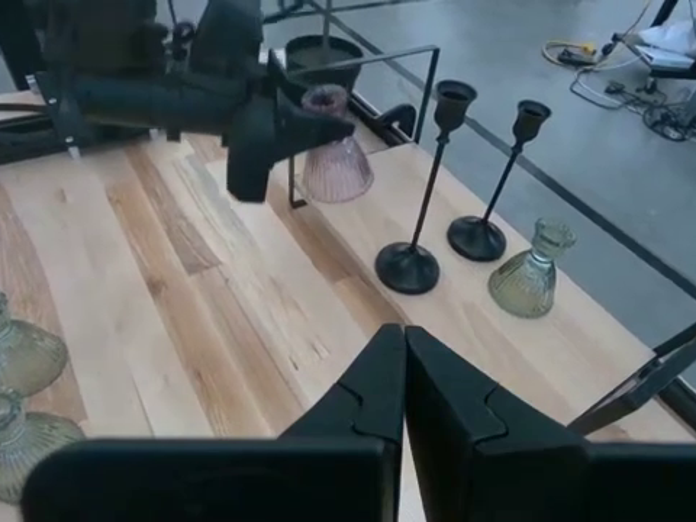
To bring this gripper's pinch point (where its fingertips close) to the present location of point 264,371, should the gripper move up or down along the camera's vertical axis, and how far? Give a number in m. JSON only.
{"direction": "down", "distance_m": 0.089}

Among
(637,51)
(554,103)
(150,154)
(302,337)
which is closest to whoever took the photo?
(302,337)

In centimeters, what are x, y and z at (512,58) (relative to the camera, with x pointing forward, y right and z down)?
(321.7, 114.2, -140.2)

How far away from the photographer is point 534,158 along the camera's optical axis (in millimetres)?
2360

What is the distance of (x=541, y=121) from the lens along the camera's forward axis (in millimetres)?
423

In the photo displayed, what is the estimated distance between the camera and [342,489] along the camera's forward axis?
3.4cm

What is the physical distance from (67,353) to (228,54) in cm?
32.3

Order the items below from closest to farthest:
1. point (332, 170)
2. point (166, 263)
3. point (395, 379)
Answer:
1. point (395, 379)
2. point (332, 170)
3. point (166, 263)

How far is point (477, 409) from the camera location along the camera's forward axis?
0.211 ft

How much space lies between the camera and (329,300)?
1.725 feet

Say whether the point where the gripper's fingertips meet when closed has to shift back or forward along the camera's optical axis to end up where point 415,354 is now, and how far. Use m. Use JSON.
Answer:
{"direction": "back", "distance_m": 0.024}

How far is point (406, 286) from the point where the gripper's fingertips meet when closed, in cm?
37.6

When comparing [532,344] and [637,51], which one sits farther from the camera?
[637,51]

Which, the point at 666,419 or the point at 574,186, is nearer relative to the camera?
the point at 666,419

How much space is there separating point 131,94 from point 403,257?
293 mm

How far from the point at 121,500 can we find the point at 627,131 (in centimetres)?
318.1

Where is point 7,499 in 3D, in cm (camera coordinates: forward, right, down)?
(36.0, -25.9, 18.2)

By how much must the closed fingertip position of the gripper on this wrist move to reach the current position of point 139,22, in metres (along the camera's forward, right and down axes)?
(0.194, -0.147, -0.172)

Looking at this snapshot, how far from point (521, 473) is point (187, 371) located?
45.0 cm

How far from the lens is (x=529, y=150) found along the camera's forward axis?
2412mm

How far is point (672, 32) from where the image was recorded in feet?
10.01

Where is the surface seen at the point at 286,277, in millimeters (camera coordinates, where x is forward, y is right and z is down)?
(543, -70, 19)

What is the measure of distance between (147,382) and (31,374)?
0.10 metres

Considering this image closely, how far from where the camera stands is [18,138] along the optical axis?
0.63 meters

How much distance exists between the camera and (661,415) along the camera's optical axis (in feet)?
1.50

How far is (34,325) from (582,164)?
250.7 centimetres

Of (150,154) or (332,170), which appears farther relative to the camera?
(150,154)
